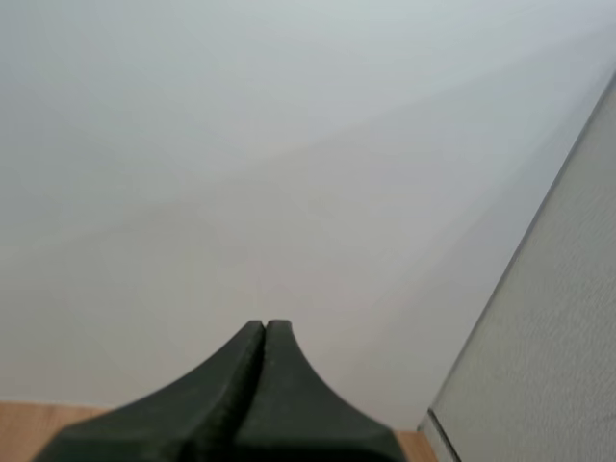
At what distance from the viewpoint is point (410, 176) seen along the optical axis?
0.426 m

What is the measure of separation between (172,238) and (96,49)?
0.188 metres

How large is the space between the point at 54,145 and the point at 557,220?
1.825ft

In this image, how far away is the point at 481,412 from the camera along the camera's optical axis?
1.687 ft

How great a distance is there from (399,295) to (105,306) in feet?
1.186

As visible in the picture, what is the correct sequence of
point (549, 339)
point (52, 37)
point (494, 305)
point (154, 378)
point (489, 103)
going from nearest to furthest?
1. point (52, 37)
2. point (489, 103)
3. point (549, 339)
4. point (154, 378)
5. point (494, 305)

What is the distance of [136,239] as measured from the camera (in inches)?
15.64

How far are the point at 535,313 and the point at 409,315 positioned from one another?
0.506 ft

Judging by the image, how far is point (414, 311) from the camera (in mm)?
512

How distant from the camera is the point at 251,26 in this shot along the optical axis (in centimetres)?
33.3

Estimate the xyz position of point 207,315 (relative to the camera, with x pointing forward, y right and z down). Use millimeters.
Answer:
(455, -126, 98)

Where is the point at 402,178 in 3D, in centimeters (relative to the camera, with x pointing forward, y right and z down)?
(42.6, 10.5, -6.4)

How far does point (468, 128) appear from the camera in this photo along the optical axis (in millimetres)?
416

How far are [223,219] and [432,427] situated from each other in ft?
1.571

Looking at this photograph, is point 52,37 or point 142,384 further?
point 142,384

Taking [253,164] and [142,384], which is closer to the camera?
[253,164]

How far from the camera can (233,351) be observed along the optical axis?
90 millimetres

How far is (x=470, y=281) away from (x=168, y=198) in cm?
39.9

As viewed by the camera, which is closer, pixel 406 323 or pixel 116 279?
pixel 116 279

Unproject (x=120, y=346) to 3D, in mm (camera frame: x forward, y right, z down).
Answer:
(453, -232, 138)

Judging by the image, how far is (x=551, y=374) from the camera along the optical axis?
0.428 metres

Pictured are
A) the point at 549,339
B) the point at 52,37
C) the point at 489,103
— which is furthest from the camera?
the point at 549,339

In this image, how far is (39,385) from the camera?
17.99 inches
